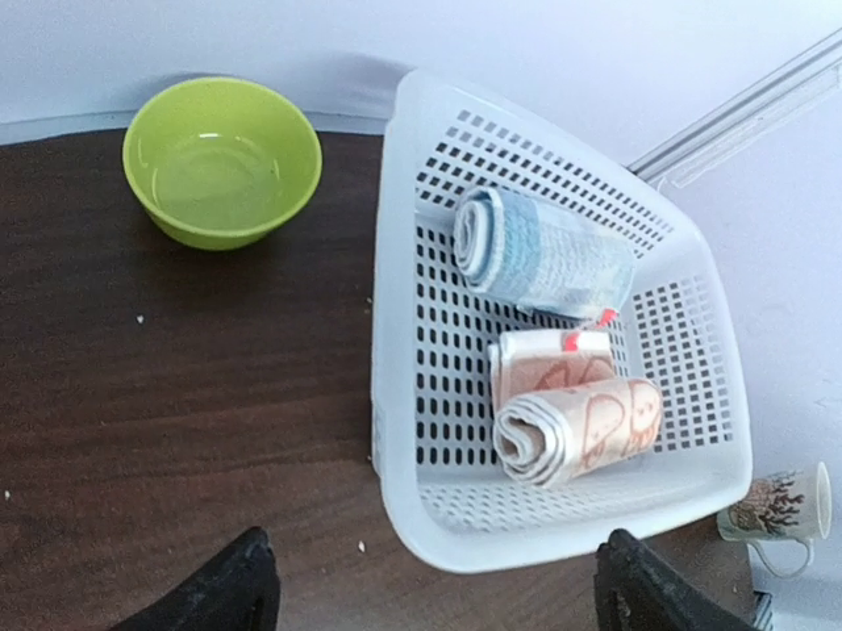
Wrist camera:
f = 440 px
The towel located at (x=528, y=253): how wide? 81 mm or so.
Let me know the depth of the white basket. Close to 272 mm.
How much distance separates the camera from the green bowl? Roughly 242 mm.
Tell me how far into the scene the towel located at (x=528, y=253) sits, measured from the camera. 289 mm.
